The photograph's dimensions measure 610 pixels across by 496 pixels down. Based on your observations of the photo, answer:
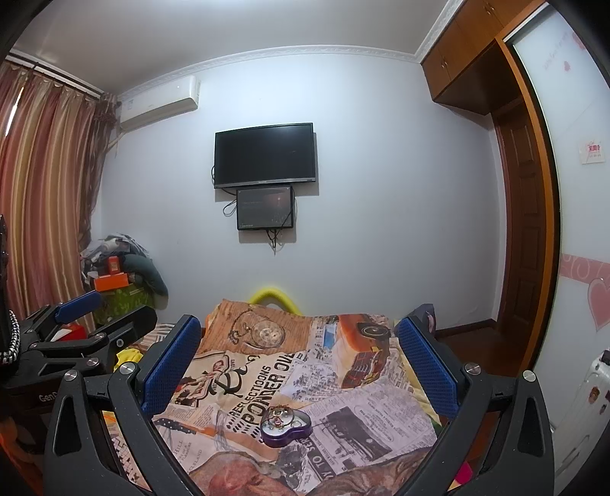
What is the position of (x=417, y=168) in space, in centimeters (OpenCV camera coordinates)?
(92.3, -64.7, 155.9)

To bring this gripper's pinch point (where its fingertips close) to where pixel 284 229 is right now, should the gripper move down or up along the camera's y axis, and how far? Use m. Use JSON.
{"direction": "up", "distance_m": 0.199}

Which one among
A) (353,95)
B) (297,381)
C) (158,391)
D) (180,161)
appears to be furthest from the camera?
(180,161)

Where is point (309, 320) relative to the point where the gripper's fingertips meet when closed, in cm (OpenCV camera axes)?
(5.6, 28.5, 96.2)

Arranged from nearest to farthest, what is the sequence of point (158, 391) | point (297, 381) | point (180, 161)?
point (158, 391) → point (297, 381) → point (180, 161)

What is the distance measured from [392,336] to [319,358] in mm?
322

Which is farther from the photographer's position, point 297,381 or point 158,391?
point 297,381

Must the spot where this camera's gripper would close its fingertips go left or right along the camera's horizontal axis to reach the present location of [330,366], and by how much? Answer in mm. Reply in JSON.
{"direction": "right", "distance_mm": 96}

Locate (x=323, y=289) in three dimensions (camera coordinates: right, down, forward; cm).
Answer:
(19.2, 26.7, 169.2)

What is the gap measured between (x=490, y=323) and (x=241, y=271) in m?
2.36

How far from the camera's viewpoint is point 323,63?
150.2 centimetres

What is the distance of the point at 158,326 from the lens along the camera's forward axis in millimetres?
1138

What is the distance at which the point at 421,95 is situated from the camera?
148.1cm

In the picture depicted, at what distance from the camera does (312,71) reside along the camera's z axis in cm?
151.7

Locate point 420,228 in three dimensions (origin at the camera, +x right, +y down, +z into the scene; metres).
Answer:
(0.933, -0.180, 1.607)

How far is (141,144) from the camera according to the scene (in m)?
1.66

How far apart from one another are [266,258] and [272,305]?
1.130ft

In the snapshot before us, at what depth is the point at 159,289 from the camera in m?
1.69

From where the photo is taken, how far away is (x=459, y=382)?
67mm

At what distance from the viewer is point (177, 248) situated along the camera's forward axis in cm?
172.3

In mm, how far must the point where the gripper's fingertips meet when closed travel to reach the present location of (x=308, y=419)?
384

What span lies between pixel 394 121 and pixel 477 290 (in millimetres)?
1609

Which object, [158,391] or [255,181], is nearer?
[158,391]

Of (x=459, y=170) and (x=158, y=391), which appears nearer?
(x=158, y=391)

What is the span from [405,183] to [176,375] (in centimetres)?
181.7

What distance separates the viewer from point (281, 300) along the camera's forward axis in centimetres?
168.3

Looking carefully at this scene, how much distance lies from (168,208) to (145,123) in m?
0.94
